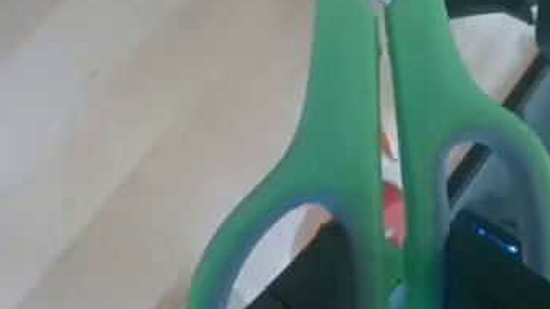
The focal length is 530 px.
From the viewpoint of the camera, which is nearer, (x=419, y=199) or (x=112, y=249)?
(x=419, y=199)

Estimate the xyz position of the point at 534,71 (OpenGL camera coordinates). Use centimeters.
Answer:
(34.1, 10.9, -65.6)

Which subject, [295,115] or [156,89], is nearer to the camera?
[156,89]

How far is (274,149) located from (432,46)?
0.292 m

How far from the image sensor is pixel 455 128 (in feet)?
0.326

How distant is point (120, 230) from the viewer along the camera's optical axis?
1.051 ft

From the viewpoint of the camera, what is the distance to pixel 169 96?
30.7 cm

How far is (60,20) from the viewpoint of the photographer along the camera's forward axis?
0.820ft

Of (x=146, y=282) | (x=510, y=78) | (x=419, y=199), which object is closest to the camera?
(x=419, y=199)

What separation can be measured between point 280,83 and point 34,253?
0.182 metres

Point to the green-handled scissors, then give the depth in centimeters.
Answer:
[371,182], 9.8 centimeters

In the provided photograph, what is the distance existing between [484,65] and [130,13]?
17.11 inches

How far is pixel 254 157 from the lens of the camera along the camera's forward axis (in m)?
0.379

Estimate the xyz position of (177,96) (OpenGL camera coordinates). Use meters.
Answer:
(-0.054, 0.033, -0.311)

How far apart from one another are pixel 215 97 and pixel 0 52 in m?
0.123

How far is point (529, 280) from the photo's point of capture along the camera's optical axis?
72mm

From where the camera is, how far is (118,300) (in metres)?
0.340

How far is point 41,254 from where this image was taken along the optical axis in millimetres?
295
